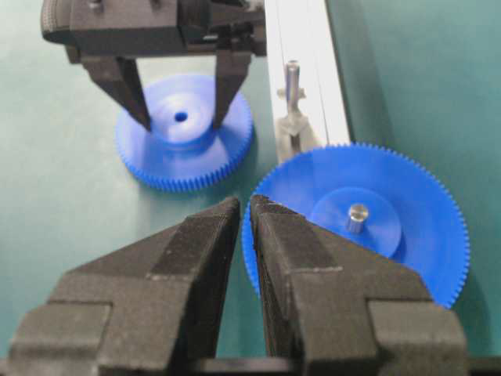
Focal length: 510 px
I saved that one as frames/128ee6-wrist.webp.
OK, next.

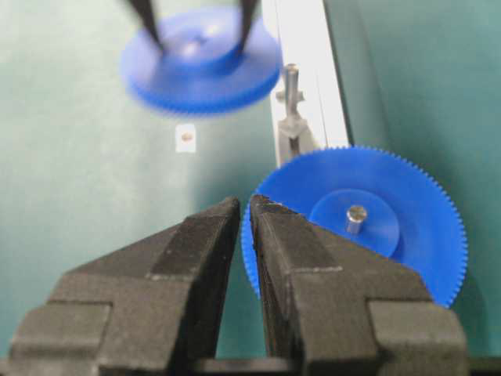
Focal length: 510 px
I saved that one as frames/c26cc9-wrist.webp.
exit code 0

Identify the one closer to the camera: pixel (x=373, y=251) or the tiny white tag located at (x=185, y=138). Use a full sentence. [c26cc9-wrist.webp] Between the tiny white tag located at (x=185, y=138) and pixel (x=373, y=251), the nearer to the camera turns out to be pixel (x=373, y=251).
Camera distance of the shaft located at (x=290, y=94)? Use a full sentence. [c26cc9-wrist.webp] The camera depth at the shaft located at (x=290, y=94) is 41.2 centimetres.
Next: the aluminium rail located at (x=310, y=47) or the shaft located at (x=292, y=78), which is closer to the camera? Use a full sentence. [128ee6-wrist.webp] Depth-wise, of the aluminium rail located at (x=310, y=47) and the shaft located at (x=292, y=78), the nearer is the shaft.
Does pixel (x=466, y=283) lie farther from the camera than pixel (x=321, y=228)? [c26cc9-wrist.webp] yes
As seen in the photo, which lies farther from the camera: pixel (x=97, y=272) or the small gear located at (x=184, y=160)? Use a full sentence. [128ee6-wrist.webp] Between pixel (x=97, y=272) and the small gear located at (x=184, y=160), the object deeper in the scene is the small gear located at (x=184, y=160).
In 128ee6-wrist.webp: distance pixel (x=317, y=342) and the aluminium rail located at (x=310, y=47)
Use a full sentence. The vector from pixel (x=317, y=342) to the aluminium rail located at (x=310, y=47) has a length of 44.6 centimetres.
